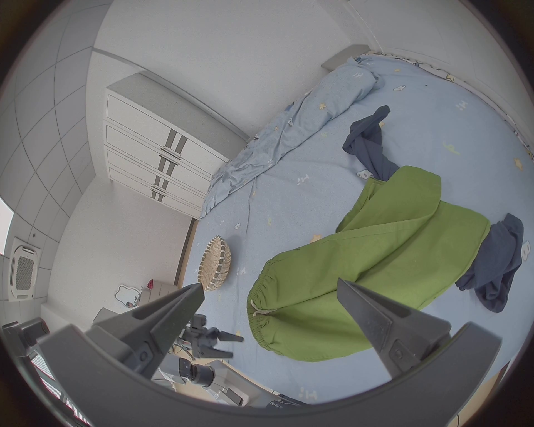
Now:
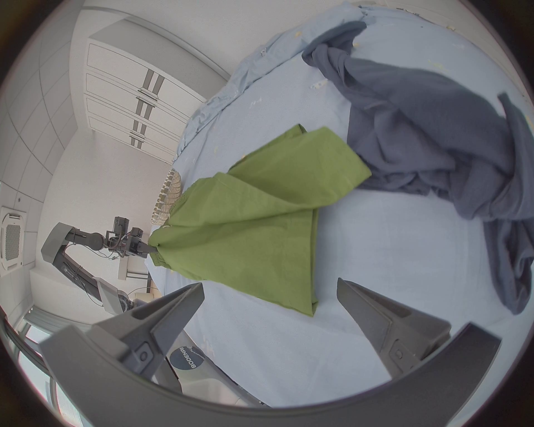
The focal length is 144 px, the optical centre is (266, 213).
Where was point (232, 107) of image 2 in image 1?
[271, 176]
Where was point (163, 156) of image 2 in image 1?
[185, 209]
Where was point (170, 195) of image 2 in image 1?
[227, 264]
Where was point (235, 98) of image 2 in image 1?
[270, 166]
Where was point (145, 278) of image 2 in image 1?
hidden
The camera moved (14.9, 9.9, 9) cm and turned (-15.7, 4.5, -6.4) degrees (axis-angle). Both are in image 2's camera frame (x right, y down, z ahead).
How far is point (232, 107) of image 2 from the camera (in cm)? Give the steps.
Match in image 1: (271, 176)
Lens distortion: too large to triangulate
Depth by eye: about 52.6 cm
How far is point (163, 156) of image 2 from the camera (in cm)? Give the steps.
Match in image 1: (185, 209)
Lens distortion: too large to triangulate
Depth by eye: about 191.2 cm
